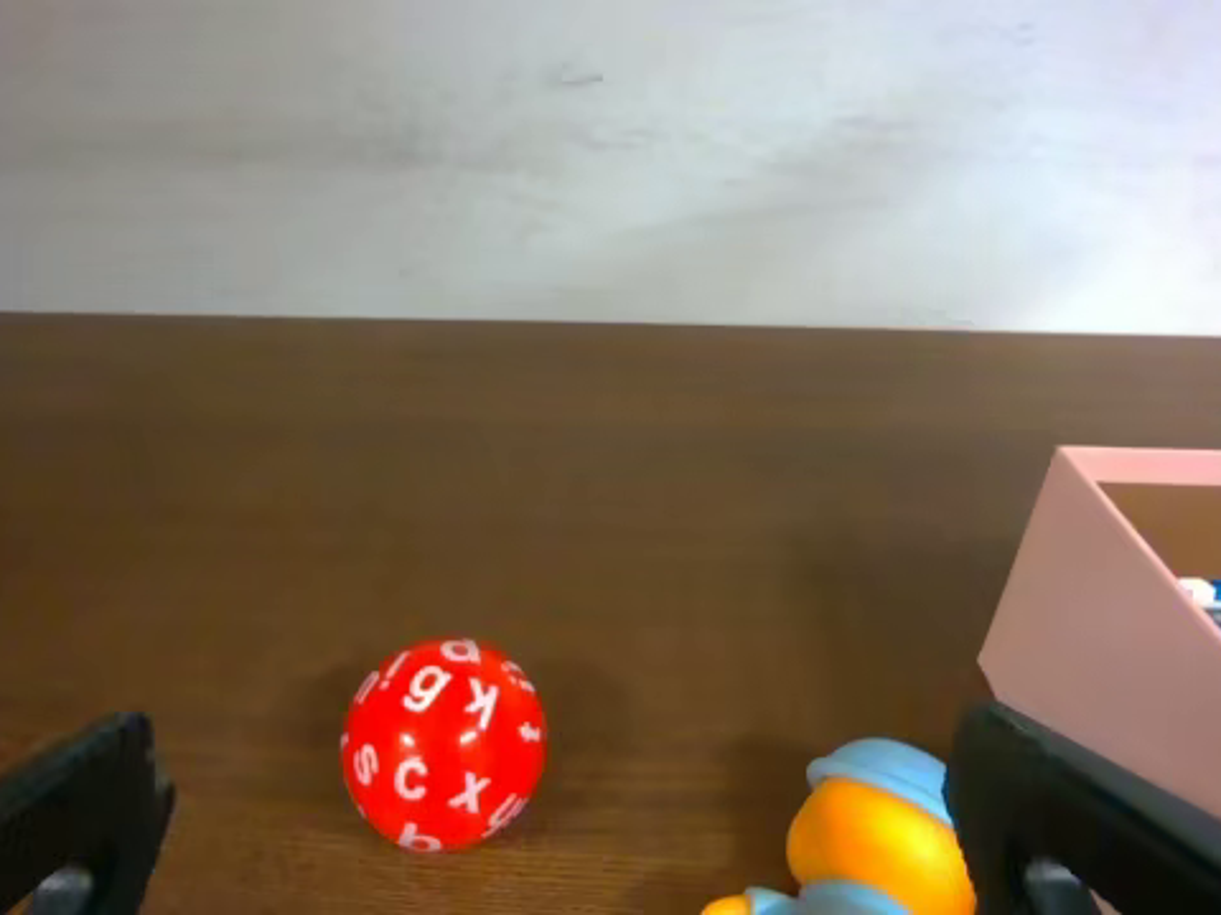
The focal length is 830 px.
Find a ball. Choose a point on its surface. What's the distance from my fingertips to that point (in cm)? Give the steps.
Where the fingertips would meet: at (557, 751), depth ≈ 9.5 cm
Ball: at (446, 720), depth ≈ 23.9 cm
Forward = object depth - fingertip depth = 23.9 - 9.5 = 14.4 cm
Right of the fingertips ≈ -3.4 cm
Down from the fingertips ≈ 4.2 cm
Total distance = √(forward² + right² + down²) = √(14.4² + (-3.4)² + 4.2²) = 15.4 cm
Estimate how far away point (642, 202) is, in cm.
58.0
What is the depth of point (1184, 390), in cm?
52.3
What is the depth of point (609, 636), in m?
0.345
